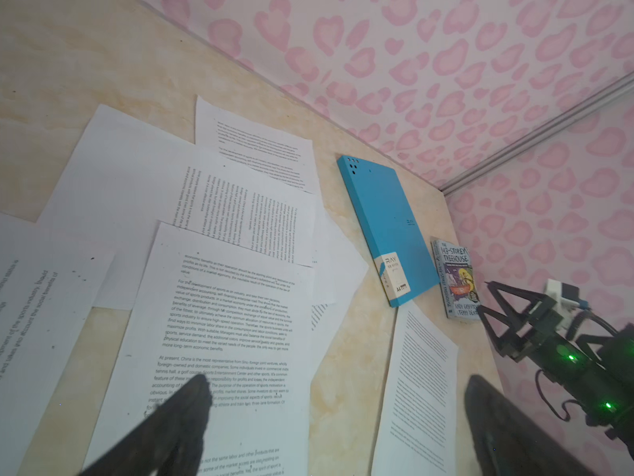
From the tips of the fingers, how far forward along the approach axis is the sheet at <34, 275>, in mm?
125 mm

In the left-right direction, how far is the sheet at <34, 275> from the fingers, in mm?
left by 247 mm

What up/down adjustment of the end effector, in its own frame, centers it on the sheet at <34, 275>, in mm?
down by 37 mm

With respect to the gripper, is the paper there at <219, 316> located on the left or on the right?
left

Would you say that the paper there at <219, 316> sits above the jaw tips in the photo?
yes

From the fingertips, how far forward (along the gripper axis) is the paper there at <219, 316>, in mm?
173 mm

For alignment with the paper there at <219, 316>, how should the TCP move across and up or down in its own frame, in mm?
left by 128 mm, then down by 122 mm

